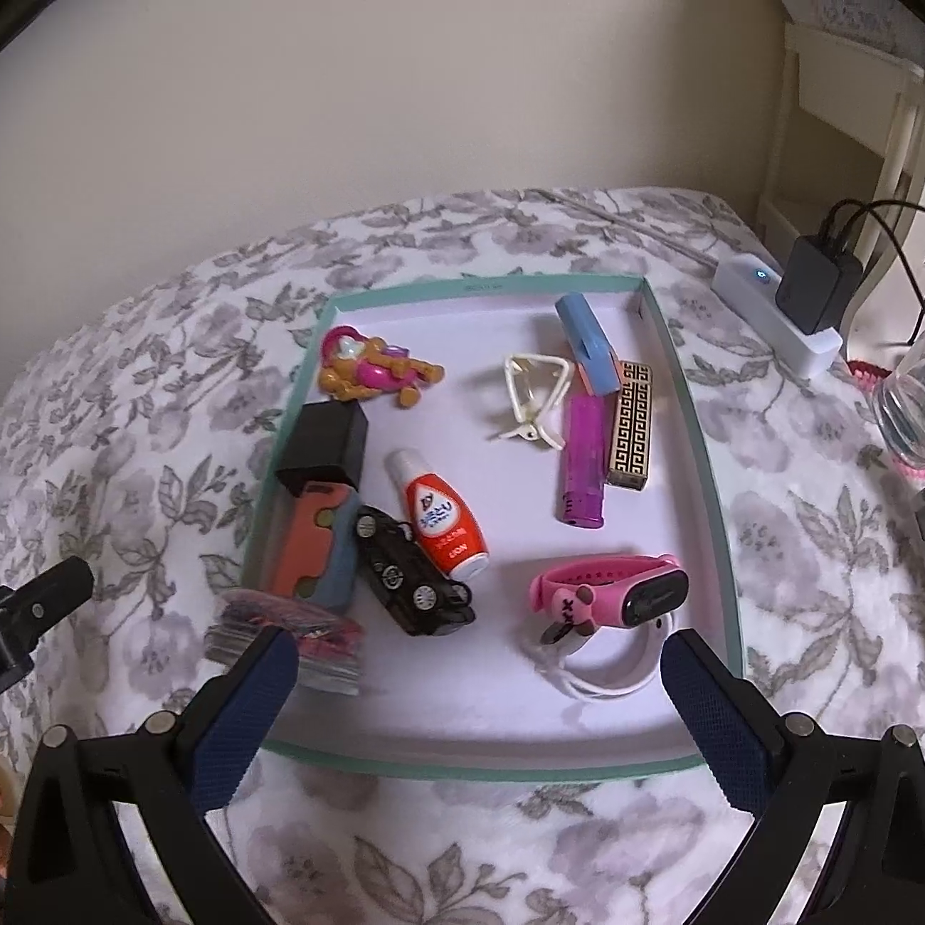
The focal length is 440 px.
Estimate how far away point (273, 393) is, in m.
0.292
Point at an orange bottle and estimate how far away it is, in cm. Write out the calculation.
Pixel: (446, 528)
Edges: (413, 527), (460, 496)
Size in the image = √((460 − 413)² + (527 − 496)²) = 56 px
Actual size ≈ 2.7 cm
Depth = focal length × actual size / size in the image = 440 × 2.7 / 56 = 21.2 cm
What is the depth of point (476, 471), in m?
0.236
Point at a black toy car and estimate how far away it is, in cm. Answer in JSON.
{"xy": [426, 602], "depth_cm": 17.4}
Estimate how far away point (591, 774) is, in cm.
14.1
